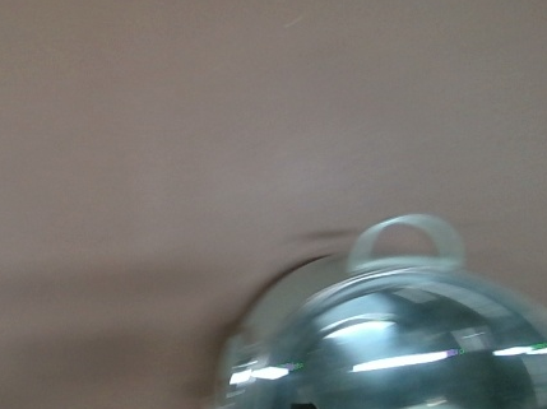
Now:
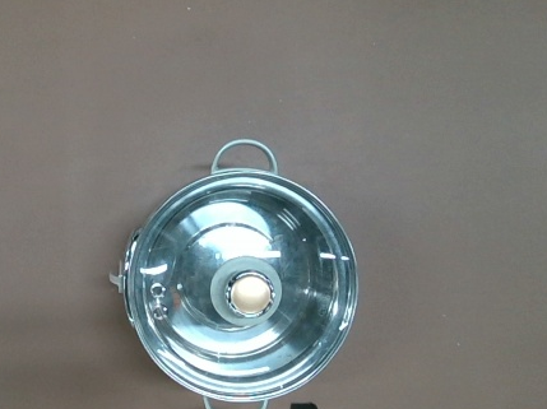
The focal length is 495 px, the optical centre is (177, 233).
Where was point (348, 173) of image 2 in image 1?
[525, 237]
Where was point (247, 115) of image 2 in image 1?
[380, 163]
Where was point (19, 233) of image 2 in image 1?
[82, 329]
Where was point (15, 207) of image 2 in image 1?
[76, 295]
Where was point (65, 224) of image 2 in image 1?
[140, 317]
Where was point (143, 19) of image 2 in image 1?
[234, 41]
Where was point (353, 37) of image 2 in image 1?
[528, 47]
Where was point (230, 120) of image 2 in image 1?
[356, 171]
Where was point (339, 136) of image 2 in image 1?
[511, 187]
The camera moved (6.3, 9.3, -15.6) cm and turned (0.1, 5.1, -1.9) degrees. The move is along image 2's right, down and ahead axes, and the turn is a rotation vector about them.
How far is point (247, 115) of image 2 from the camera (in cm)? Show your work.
Match in image 1: (380, 163)
Lens distortion: small
Without the rotation = (380, 163) rotated by (-0.1, -5.1, 1.9) degrees = (332, 172)
Parallax in x = 332 - 247 = 85 px
Pixels from centre = 332 - 177 = 155 px
Depth = (focal length · move right - pixels from centre · move ahead) / parallax = (495 · 6.3 - 155 · (-15.6)) / 85 = (3118.5 - (-2418)) / 85 = 5536.5 / 85 = 65.1 cm
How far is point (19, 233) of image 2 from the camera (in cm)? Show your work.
Match in image 1: (82, 329)
Lens distortion: small
Without the rotation = (82, 329) rotated by (-0.1, -5.1, 1.9) degrees = (32, 328)
Parallax in y = 328 - 233 = 95 px
Pixels from centre = 328 - 233 = 95 px
Depth = (focal length · move down - pixels from centre · move ahead) / parallax = (495 · 9.3 - 95 · (-15.6)) / 95 = (4603.5 - (-1482)) / 95 = 6085.5 / 95 = 64.1 cm
